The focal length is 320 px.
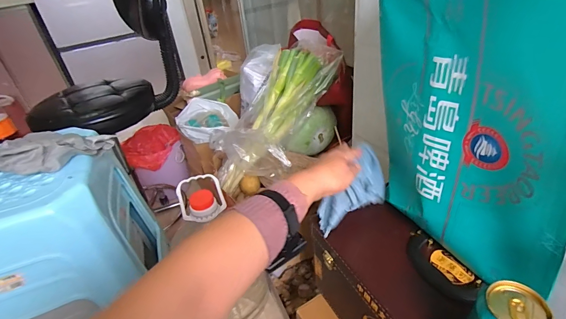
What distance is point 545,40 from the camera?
0.266 metres

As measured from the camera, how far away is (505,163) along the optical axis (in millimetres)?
358

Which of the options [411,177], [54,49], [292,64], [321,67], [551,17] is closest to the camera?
[551,17]

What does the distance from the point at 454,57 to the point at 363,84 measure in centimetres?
41.5

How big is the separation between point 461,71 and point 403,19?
0.100 meters

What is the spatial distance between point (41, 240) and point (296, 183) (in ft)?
1.219

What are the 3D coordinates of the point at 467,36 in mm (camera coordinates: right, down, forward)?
(197, -131, 343)

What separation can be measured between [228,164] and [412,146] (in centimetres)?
62.3

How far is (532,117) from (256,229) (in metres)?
0.296

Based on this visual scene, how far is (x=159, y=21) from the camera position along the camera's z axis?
2.860 ft

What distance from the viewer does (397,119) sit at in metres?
0.476

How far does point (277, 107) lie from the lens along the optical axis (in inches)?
36.23

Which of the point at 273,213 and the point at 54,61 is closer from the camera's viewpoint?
the point at 273,213

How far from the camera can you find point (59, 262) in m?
0.479

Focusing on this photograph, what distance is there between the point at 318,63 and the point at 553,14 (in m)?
0.608

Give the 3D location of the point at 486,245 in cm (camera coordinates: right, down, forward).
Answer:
(26.3, 11.0, 41.3)

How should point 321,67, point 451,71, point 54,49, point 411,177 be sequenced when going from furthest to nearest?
point 54,49, point 321,67, point 411,177, point 451,71

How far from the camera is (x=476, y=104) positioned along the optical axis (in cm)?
36.1

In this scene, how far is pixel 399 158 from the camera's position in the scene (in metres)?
0.510

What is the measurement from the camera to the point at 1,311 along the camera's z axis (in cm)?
47.4

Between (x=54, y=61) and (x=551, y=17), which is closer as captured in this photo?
(x=551, y=17)

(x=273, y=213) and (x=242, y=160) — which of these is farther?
(x=242, y=160)

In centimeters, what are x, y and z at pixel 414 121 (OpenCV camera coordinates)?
(18.2, -5.2, 44.2)
